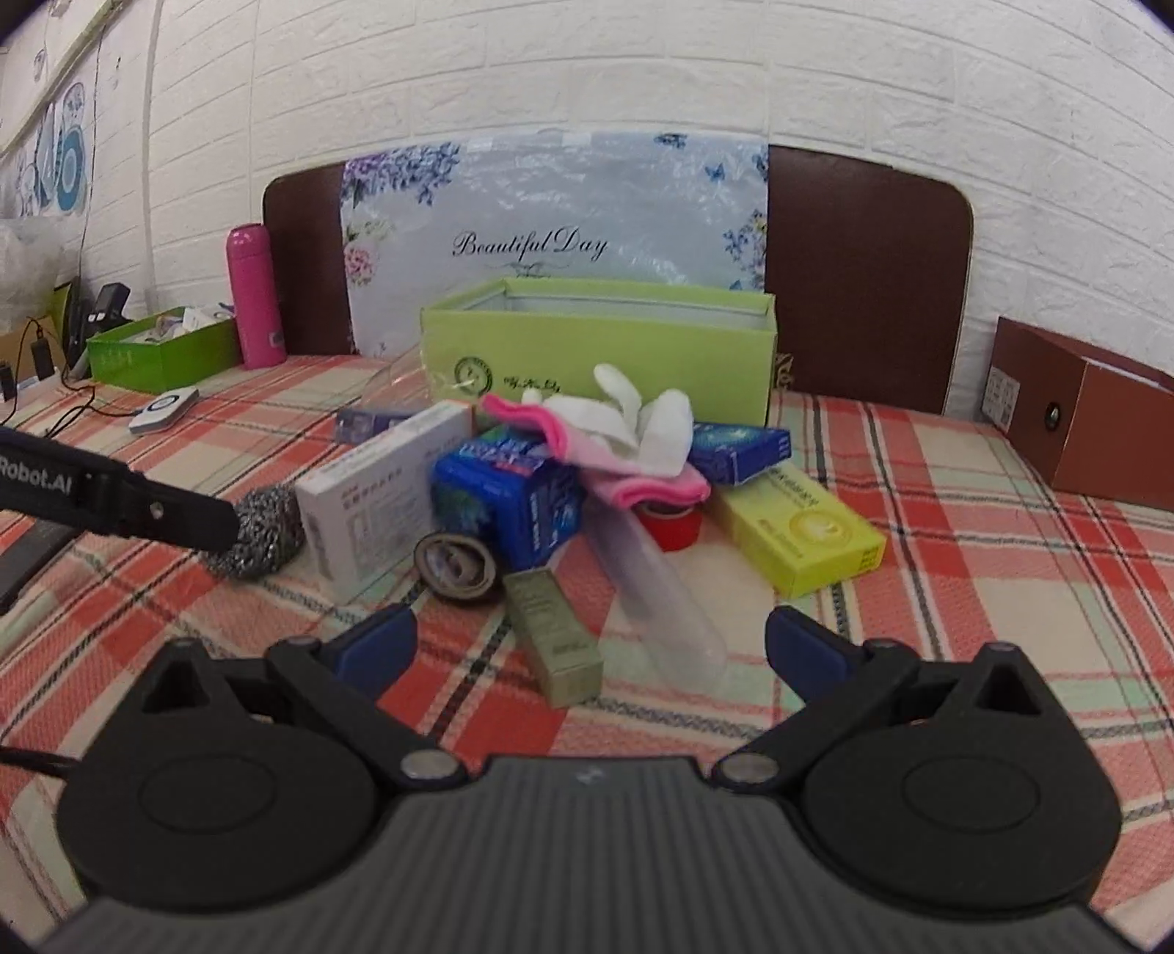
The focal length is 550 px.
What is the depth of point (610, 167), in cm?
47.4
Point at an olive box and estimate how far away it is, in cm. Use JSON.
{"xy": [553, 634], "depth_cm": 20.4}
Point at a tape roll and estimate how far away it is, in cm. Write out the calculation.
Pixel: (458, 569)
Edge pixels: (454, 601), (460, 534)
Size in the image = √((460 − 454)² + (601 − 534)²) = 67 px
True size ≈ 3.1 cm
Depth = focal length × true size ÷ size in the image = 550 × 3.1 ÷ 67 = 25.4 cm
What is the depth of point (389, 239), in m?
0.564
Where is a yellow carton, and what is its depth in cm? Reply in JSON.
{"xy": [799, 525], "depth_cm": 27.7}
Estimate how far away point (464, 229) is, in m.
0.539
